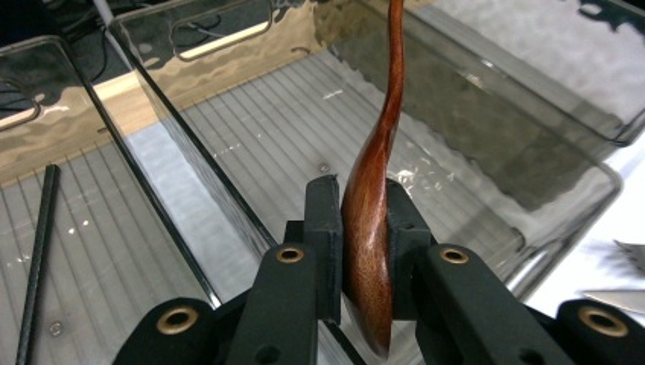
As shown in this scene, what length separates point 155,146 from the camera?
0.792 feet

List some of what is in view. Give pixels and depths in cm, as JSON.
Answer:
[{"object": "dark wooden spoon", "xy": [370, 228], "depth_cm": 8.2}, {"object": "thin dark rod", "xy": [37, 257], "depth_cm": 19.2}]

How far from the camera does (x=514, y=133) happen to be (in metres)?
0.192

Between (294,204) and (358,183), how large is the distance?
0.138 m

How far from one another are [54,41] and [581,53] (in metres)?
0.395

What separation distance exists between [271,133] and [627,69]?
0.953ft

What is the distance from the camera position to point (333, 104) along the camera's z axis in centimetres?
27.6

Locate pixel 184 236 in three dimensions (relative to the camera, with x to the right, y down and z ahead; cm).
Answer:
(-8.7, 3.4, 20.7)

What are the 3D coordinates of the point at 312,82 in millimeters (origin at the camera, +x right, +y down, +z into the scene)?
(-9, -88, 289)

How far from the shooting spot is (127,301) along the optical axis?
0.184 meters

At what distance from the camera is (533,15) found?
300 millimetres

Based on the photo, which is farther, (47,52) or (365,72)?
(365,72)

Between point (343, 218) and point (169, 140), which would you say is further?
point (169, 140)

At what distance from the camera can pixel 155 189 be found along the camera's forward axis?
0.223m

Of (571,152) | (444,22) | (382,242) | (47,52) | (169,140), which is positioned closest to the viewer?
(382,242)

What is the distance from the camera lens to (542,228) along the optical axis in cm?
21.2

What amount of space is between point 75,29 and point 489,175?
1642 millimetres

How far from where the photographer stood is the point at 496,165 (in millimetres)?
217
